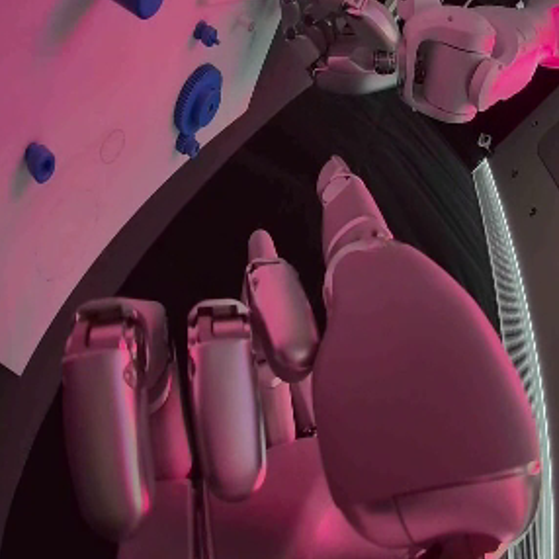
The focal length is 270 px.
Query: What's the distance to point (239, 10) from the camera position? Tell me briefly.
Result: The camera is separated from point (239, 10) by 20.6 cm.
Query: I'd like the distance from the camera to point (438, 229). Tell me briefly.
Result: The range from the camera to point (438, 229) is 136.2 cm.
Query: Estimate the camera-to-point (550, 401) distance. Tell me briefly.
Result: Measured from the camera, point (550, 401) is 86.2 cm away.
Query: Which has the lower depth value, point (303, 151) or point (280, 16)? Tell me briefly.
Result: Of point (303, 151) and point (280, 16), the camera is closer to point (280, 16).
